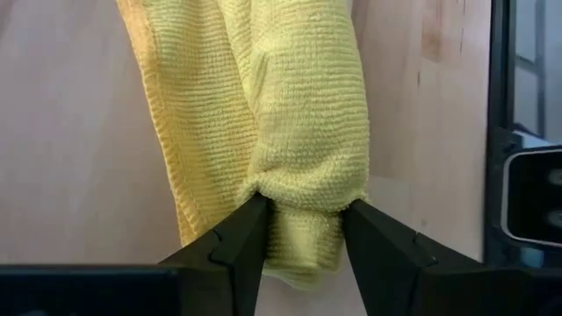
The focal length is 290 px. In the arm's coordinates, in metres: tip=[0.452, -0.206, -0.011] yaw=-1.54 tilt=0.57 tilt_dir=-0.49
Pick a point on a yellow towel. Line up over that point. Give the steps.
Yellow towel: at (299, 132)
Where the gripper would land: (309, 210)
Gap right in the image ≈ -0.010 m
Gap up in the image ≈ 0.026 m
Image right, in the arm's axes = (cos(yaw), sin(yaw)) = (cos(-1.54), sin(-1.54)) = (0.031, -1.000)
Image up, in the arm's axes = (-sin(yaw), cos(yaw)) = (1.000, 0.031)
Move = gap right × image right + gap up × image up = -0.010 × (0.031, -1.000) + 0.026 × (1.000, 0.031) = (0.026, 0.011) m
Goal = tip + move = (0.452, -0.206) + (0.026, 0.011) = (0.478, -0.195) m
Distance to move = √(0.026² + 0.011²) = 0.028 m
Lined up to begin with (within 0.02 m)? 0.028 ≥ 0.02, so no
